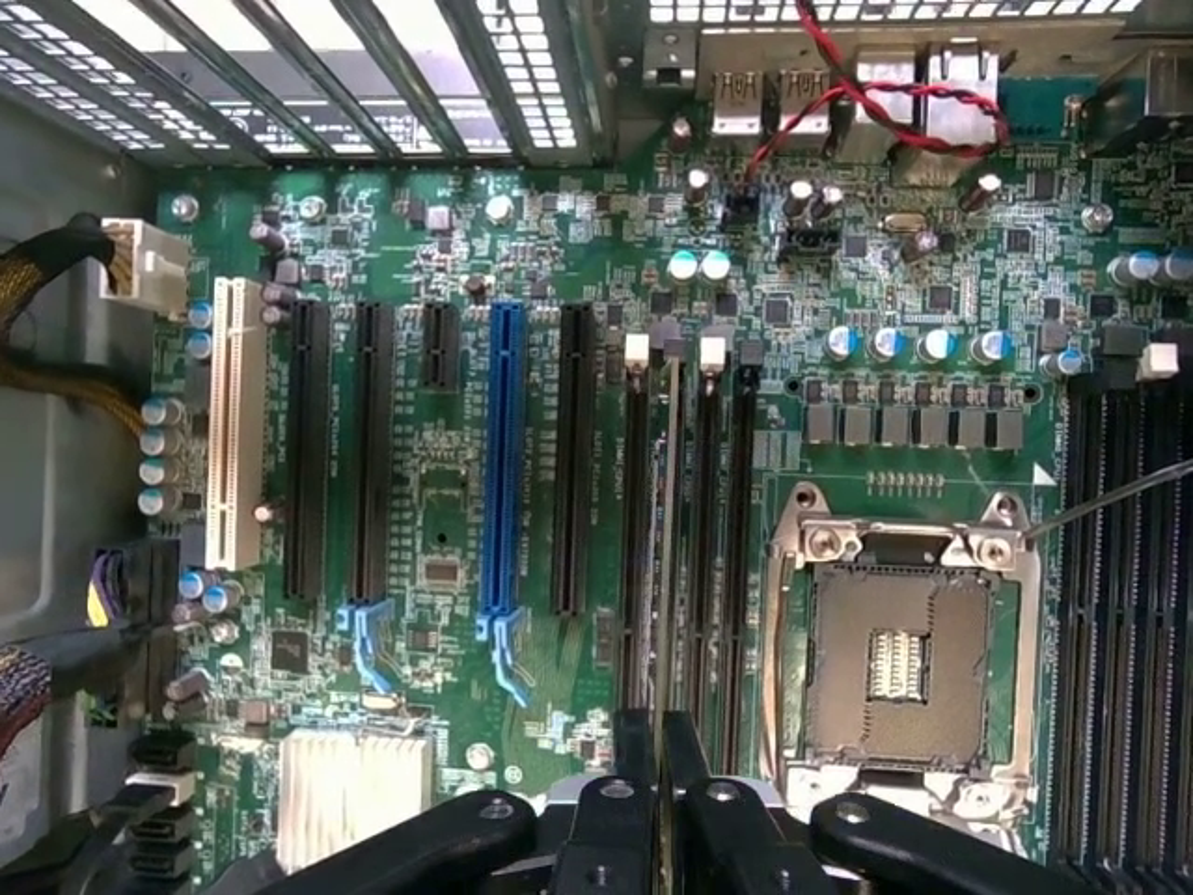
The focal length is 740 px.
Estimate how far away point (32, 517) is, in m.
0.199
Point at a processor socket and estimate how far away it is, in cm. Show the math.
Location: (905, 644)
Opposite edges: (802, 660), (1036, 671)
Size in the image = √((1036 − 802)² + (671 − 660)²) = 234 px
Physical size ≈ 6.6 cm
Distance = focal length × physical size ÷ size in the image = 740 × 6.6 ÷ 234 = 20.9 cm
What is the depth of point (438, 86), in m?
0.177
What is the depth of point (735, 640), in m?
0.214
